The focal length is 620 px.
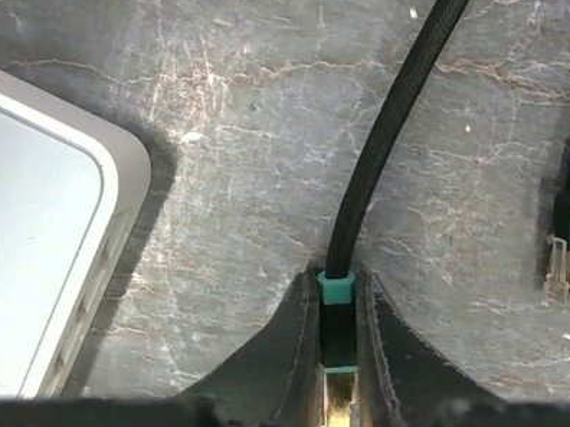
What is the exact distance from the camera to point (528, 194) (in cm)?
14.4

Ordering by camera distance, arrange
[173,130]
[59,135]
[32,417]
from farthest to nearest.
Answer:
1. [173,130]
2. [59,135]
3. [32,417]

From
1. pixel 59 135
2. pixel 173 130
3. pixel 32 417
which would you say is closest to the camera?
pixel 32 417

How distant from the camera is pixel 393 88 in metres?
0.141

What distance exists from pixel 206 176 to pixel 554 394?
10.4 centimetres

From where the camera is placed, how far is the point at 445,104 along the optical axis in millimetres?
142

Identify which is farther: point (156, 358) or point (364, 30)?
point (156, 358)

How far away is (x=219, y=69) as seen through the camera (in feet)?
0.480

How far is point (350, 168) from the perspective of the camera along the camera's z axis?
0.148m

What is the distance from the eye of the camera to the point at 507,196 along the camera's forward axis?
0.476 ft

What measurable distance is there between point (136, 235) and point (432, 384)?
0.096 metres

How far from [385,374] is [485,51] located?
87mm

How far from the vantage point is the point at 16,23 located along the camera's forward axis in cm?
14.9

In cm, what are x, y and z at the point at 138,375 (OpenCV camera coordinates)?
(-3.7, 4.2, 16.3)

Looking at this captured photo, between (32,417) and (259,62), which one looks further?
(259,62)

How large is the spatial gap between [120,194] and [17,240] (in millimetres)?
23

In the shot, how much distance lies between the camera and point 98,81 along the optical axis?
15.0 cm

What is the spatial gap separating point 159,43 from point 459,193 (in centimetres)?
7.9

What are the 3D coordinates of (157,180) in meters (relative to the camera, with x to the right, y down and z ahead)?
(-0.030, -0.008, 0.153)

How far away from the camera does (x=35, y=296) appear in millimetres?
137

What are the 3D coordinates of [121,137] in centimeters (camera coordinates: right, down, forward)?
(-3.6, -1.7, 14.2)

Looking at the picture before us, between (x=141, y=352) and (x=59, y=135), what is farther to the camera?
(x=141, y=352)

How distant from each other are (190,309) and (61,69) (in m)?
0.065
